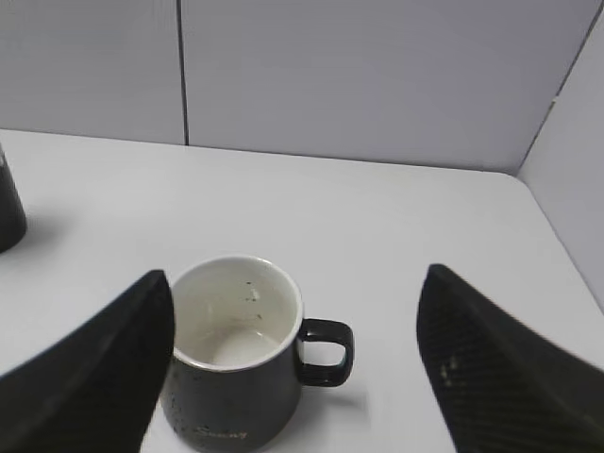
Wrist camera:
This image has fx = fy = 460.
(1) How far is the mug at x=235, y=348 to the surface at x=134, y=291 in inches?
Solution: 9.5 inches.
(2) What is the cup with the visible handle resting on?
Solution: It is resting on a white, flat surface.
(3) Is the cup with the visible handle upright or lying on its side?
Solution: Standing upright
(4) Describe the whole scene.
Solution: A black mug with a pale interior sits on a plain white surface, with its handle pointing to the right. Two dark, blurry gripper fingers reach in from the lower left and lower right, and part of another dark object shows at the left edge. Plain grey panels stand behind the surface.
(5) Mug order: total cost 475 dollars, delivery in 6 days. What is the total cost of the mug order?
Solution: The total cost of the mug order is 475 dollars.
